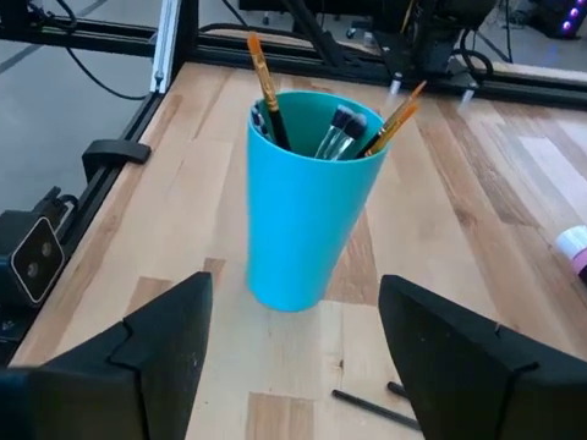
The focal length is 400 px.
Slicing the image top to bottom at a point between the teal cup and the white cap at 575,238, would the white cap at 575,238 be in the right or left half?
right
To crop the white cap at 575,238 out of this picture while leaving the teal cup in, which edge, left or right, should the crop come from?
right
If the white cap at 575,238 were picked up and set down right beside the teal cup, would it have moved mostly away from the camera or toward the camera?
toward the camera
